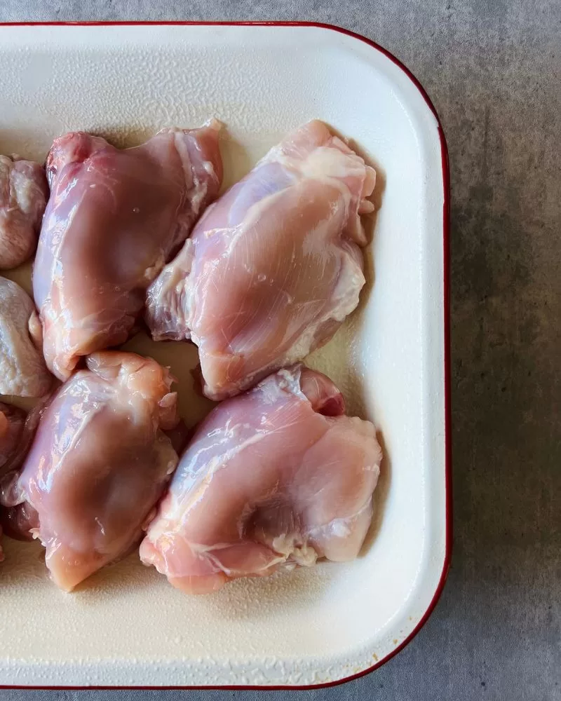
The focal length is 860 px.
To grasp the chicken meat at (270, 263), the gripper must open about 0.07 m.
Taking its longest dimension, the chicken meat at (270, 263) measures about 0.12 m.
